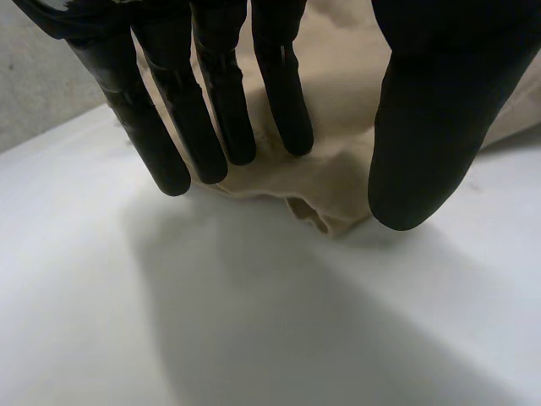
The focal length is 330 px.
Input: I need to know: is pixel x=103, y=108 over 700 millimetres from the camera? Reply YES or NO.
Output: NO
Input: Depth estimate for pixel x=101, y=117, please. Answer in millimetres. Tell me briefly.
Output: 505 millimetres.
Input: Quick check: how far is pixel x=46, y=56 from pixel x=49, y=122, in millimetres? Tell me briefly.
Output: Estimated: 100 millimetres.
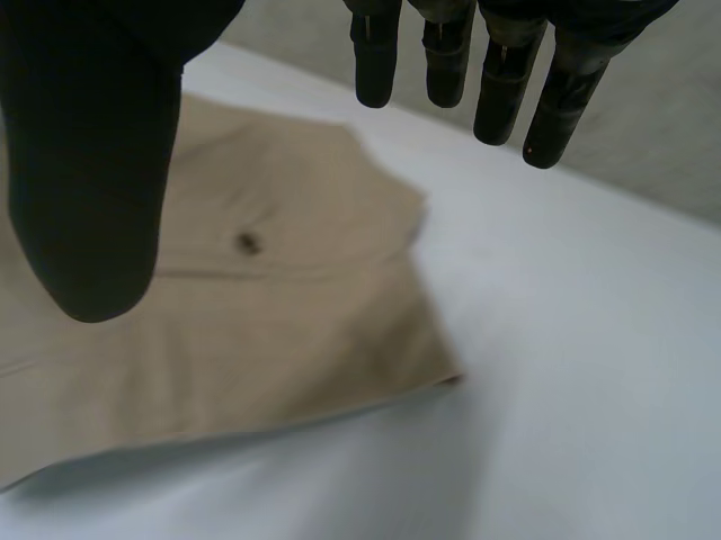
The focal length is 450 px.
Input: I need to know: is pixel x=623, y=251 over 700 millimetres from the camera? Reply YES or NO.
Output: NO
Input: Depth estimate for pixel x=582, y=324, please. Answer in millimetres. Tell me briefly.
Output: 343 millimetres.
Input: Quick check: how far is pixel x=309, y=43 from pixel x=623, y=251, in millimetres? Tell me briefly.
Output: Estimated: 631 millimetres.
